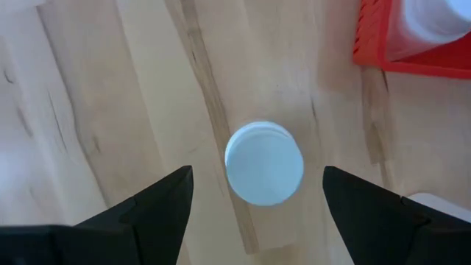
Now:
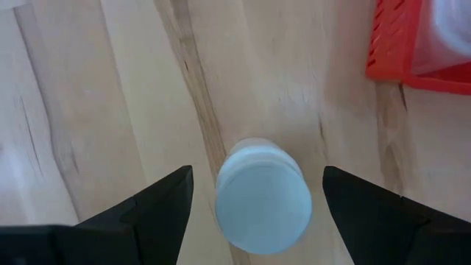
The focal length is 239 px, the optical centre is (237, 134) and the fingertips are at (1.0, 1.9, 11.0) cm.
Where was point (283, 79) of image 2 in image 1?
[280, 67]
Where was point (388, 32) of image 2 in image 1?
[369, 22]
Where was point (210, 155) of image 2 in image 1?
[217, 135]
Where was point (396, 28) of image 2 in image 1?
[374, 20]
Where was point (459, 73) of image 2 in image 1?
[431, 57]
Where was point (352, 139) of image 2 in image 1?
[340, 119]
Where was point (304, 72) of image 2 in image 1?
[298, 60]
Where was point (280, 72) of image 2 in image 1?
[276, 60]
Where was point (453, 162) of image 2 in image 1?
[428, 136]
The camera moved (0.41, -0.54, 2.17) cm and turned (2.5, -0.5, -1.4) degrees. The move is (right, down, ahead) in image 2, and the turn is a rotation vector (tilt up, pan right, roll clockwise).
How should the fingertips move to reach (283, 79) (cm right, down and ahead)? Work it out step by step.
In image 1: (280, 67)
Lens distortion: small
Without the rotation = (280, 67) rotated by (-2.5, 0.5, 1.4) degrees = (283, 79)
Shift in x = 283 − 283 = 0 px, too small to triangulate
Depth ≈ 15.2 cm
Right of the camera = (x − centre x) × depth ÷ focal length = (283 − 237) × 15.2 ÷ 239 = 2.9 cm
Down from the camera = (y − centre y) × depth ÷ focal length = (79 − 134) × 15.2 ÷ 239 = -3.5 cm
Offset = (right, down, depth) − fingertips = (2.9, -3.5, 15.2) − (1.0, 1.9, 11.0) = (1.9, -5.4, 4.2) cm
Is that point where the fingertips would close? no
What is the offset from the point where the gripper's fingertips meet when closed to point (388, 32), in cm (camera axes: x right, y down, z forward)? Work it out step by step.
In image 1: (369, 22)
Lens distortion: small
Without the rotation = (369, 22) rotated by (-2.5, 0.5, 1.4) degrees = (372, 37)
Shift in x = 372 − 388 = -16 px
Pixels from centre = 372 − 237 = 135 px
Depth = (focal length × move right − pixels from centre × move ahead) ÷ shift = (239 × 0.41 − 135 × 2.17) ÷ (-16) = (97.99 − 292.95) ÷ (-16) = -194.96 ÷ (-16) = 12.2 cm
Right of the camera = (x − centre x) × depth ÷ focal length = (388 − 237) × 12.2 ÷ 239 = 7.7 cm
Down from the camera = (y − centre y) × depth ÷ focal length = (32 − 134) × 12.2 ÷ 239 = -5.2 cm
Offset = (right, down, depth) − fingertips = (7.7, -5.2, 12.2) − (1.0, 1.9, 11.0) = (6.7, -7.1, 1.2) cm
Is that point where the fingertips would close? no
